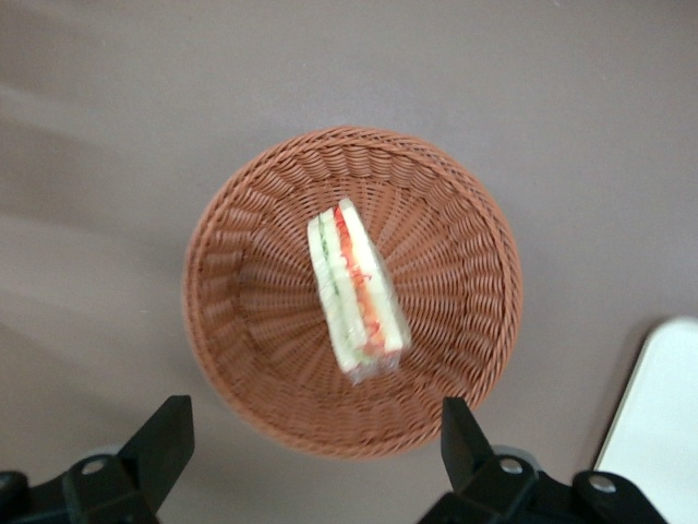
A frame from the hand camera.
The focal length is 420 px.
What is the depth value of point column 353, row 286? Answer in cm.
Around 31.3 centimeters.

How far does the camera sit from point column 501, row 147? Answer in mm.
It's about 396 millimeters away.

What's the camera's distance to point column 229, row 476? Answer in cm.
Looks like 44.8 centimeters.

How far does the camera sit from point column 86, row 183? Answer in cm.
That's 40.3 centimeters.

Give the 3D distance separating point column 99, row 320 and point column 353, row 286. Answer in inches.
I get 11.0 inches.

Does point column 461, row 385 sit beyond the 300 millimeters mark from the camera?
yes

